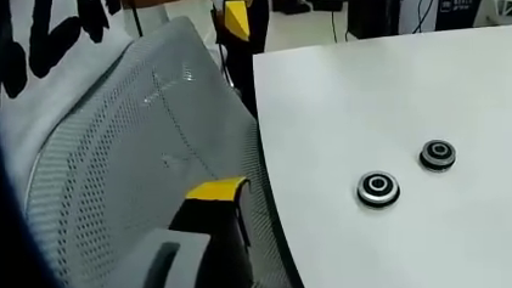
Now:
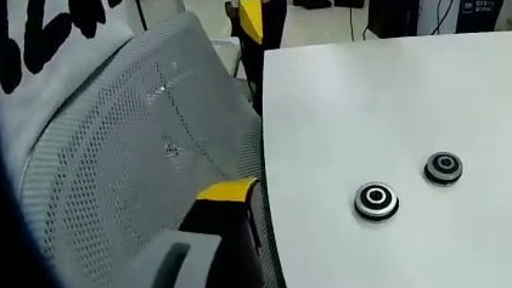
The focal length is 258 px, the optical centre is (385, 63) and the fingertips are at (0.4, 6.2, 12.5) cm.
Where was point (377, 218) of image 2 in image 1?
[380, 205]
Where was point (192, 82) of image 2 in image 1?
[187, 86]
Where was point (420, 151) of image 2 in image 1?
[412, 141]
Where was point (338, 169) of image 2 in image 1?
[336, 161]
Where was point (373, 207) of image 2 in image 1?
[376, 194]
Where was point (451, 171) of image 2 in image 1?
[445, 157]
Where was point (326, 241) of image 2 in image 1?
[333, 229]
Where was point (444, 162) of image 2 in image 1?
[438, 149]
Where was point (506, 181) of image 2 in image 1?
[501, 166]
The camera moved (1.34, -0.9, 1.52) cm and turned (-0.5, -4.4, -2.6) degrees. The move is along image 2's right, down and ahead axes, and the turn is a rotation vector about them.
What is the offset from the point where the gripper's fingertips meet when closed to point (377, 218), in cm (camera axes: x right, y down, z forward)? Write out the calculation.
Match in image 1: (380, 205)
Lens distortion: noticeable, but triangulation still works here
Corrected for the turn = (380, 205) rotated by (0.5, 4.4, 2.6) degrees = (393, 202)
Shift in x = 393 - 377 = 16 px
Pixels from centre = 393 - 385 = 8 px
Depth = (focal length * move right - pixels from centre * move ahead) / shift = (258 * 1.34 - 8 * 1.52) / 16 = (345.72 - 12.16) / 16 = 333.56 / 16 = 20.8 cm
Right of the camera ~ -0.8 cm
Down from the camera ~ 14.3 cm
Offset = (right, down, depth) - fingertips = (-0.8, 14.3, 20.8) - (0.4, 6.2, 12.5) = (-1.2, 8.1, 8.3) cm
Between the fingers? no
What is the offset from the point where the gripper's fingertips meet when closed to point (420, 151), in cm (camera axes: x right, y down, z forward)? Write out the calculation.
Match in image 1: (412, 141)
Lens distortion: too large to triangulate
Estimated depth ~ 31.8 cm
Right of the camera ~ 4.4 cm
Down from the camera ~ 11.3 cm
Offset = (right, down, depth) - fingertips = (4.4, 11.3, 31.8) - (0.4, 6.2, 12.5) = (4.0, 5.1, 19.3) cm
Between the fingers? no
